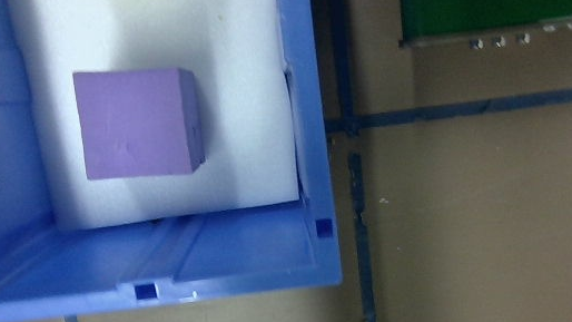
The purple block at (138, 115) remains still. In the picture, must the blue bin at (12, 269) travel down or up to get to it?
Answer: up
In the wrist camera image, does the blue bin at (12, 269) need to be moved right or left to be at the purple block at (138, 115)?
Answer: right
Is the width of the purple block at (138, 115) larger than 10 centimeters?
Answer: no
